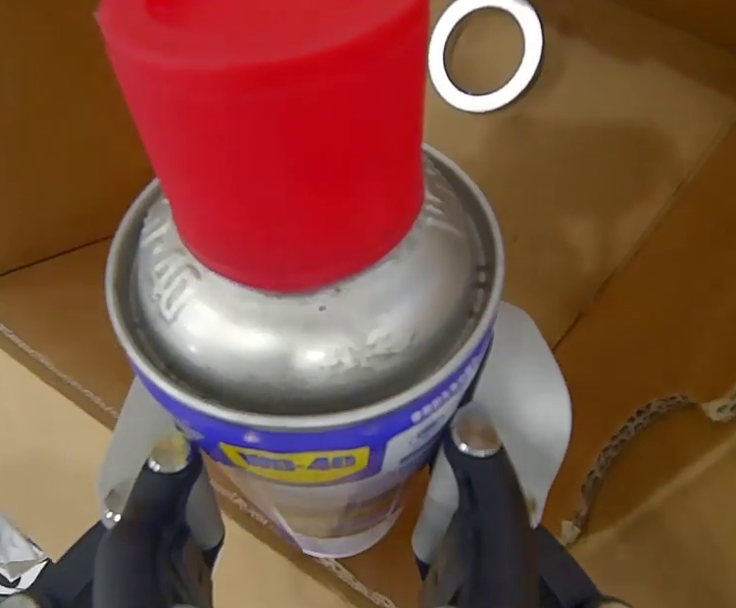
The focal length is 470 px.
1. Of the two, the point at x=527, y=259 and the point at x=484, y=534, which one is farther back? Answer in JSON.
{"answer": "point at x=527, y=259"}
2. Which sits closer to the camera, the point at x=508, y=553 or the point at x=544, y=187, in this frame? Answer in JSON.
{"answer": "point at x=508, y=553"}
3. What is the distance between the camera and the point at x=657, y=109? [inches] Answer in JSON.
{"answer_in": 8.2}
4. Compute the depth of the point at x=316, y=393 in camera coordinates. [inches] Answer in JSON.
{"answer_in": 2.6}
